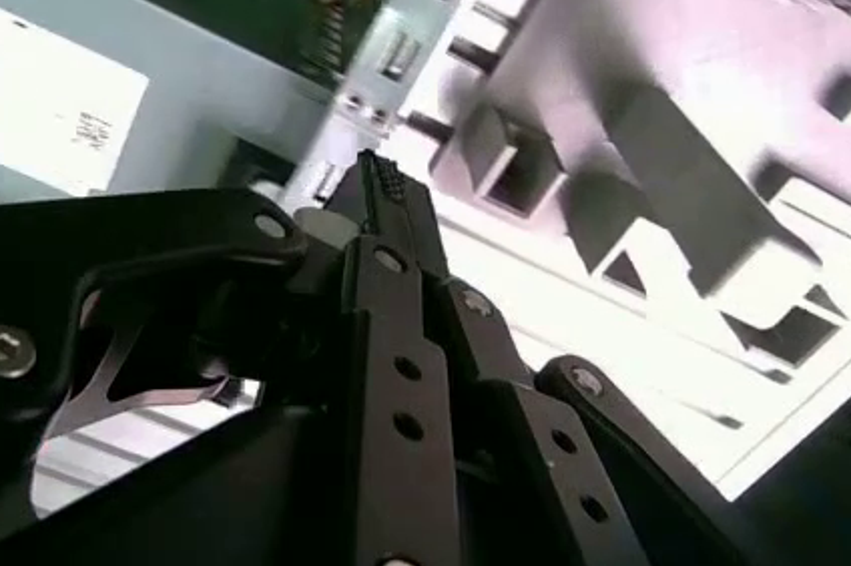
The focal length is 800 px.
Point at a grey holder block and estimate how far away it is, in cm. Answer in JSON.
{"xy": [751, 265], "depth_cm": 24.1}
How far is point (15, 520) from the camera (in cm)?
7.4
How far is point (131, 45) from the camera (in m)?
0.202
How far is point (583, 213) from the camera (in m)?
0.387
